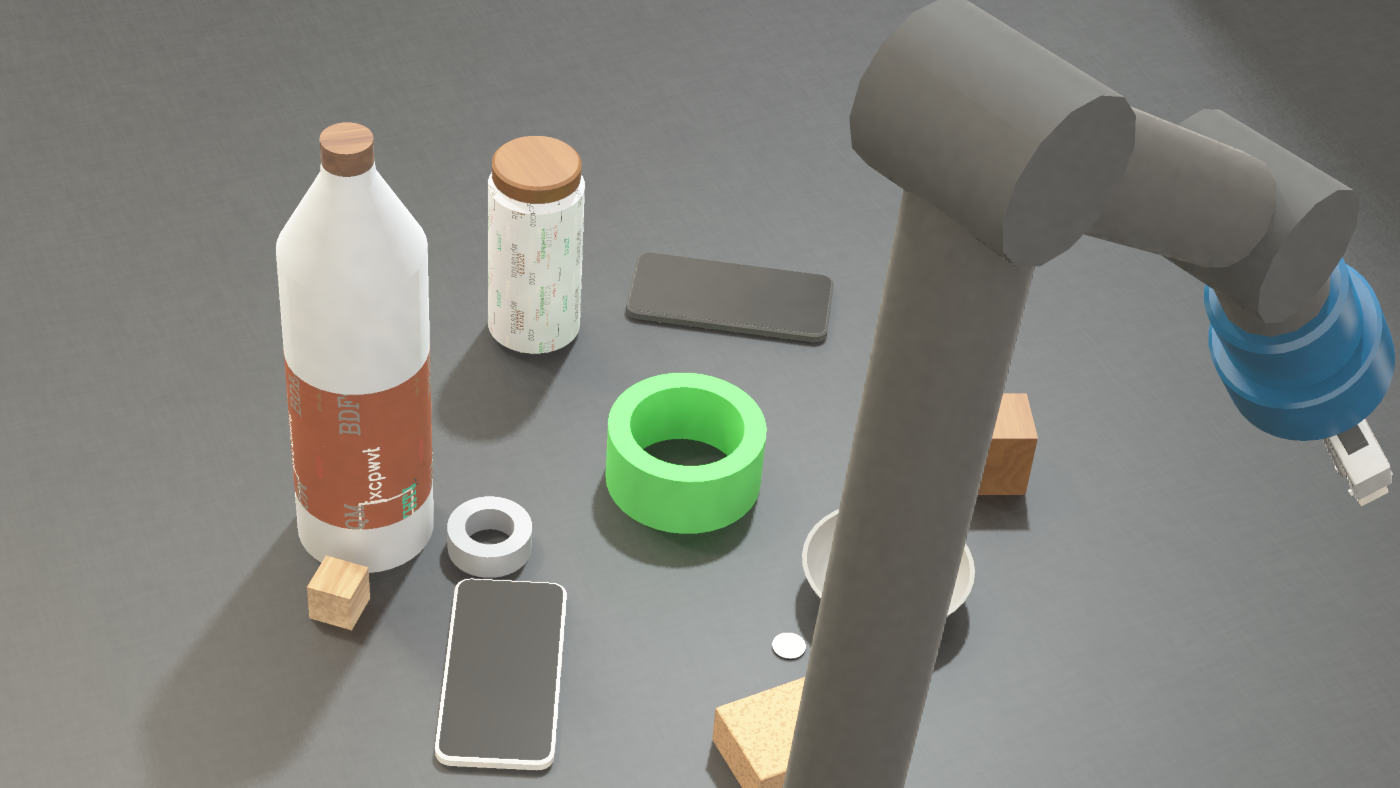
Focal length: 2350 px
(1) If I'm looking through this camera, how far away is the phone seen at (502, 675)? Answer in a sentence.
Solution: From the lens, the phone seen at (502, 675) is about 1.43 m away.
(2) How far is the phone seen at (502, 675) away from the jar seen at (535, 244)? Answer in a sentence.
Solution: The direct distance between the phone seen at (502, 675) and the jar seen at (535, 244) works out to 0.31 m.
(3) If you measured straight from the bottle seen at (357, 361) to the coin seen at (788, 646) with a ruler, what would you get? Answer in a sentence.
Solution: The Euclidean distance from the bottle seen at (357, 361) to the coin seen at (788, 646) measures 0.33 m.
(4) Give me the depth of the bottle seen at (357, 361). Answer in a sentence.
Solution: From the viewpoint of this photo, the bottle seen at (357, 361) is 1.38 m away.
